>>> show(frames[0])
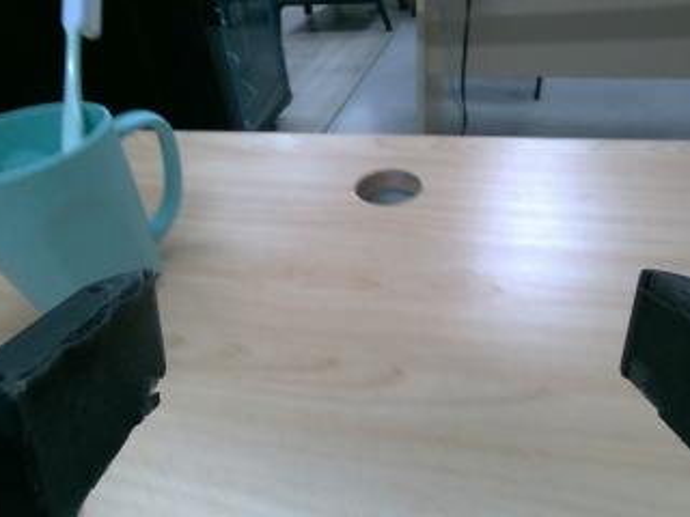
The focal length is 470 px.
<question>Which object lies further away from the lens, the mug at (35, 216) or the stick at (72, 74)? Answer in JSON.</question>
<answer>{"value": "stick"}</answer>
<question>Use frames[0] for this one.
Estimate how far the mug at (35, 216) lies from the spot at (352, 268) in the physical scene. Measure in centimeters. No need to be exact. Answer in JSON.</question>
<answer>{"value_cm": 16}</answer>
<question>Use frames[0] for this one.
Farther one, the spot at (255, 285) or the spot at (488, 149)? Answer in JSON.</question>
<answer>{"value": "spot at (488, 149)"}</answer>
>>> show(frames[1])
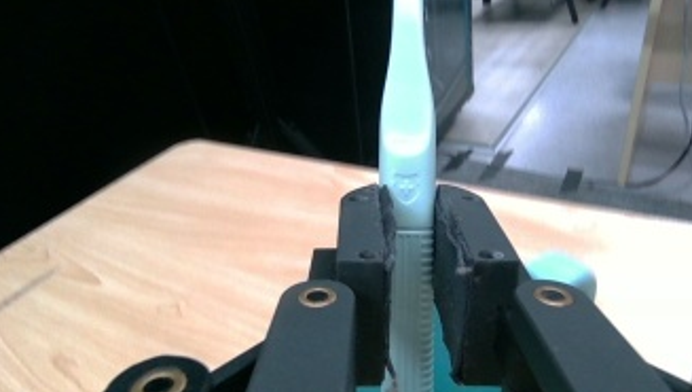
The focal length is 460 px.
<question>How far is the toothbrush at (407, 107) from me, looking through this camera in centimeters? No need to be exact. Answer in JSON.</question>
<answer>{"value_cm": 9}</answer>
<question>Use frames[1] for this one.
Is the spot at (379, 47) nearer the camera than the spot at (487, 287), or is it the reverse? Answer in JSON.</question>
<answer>{"value": "spot at (487, 287)"}</answer>
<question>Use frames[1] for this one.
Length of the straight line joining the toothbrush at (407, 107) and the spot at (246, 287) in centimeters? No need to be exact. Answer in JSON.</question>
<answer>{"value_cm": 24}</answer>
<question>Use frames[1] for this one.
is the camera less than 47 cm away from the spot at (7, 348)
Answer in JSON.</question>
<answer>{"value": true}</answer>
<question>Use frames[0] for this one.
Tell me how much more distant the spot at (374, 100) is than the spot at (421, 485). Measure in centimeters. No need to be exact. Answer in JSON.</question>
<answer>{"value_cm": 194}</answer>
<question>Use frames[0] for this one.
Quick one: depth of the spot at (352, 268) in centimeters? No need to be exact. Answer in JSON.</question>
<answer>{"value_cm": 28}</answer>
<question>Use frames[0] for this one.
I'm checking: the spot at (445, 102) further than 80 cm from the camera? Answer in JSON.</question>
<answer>{"value": true}</answer>
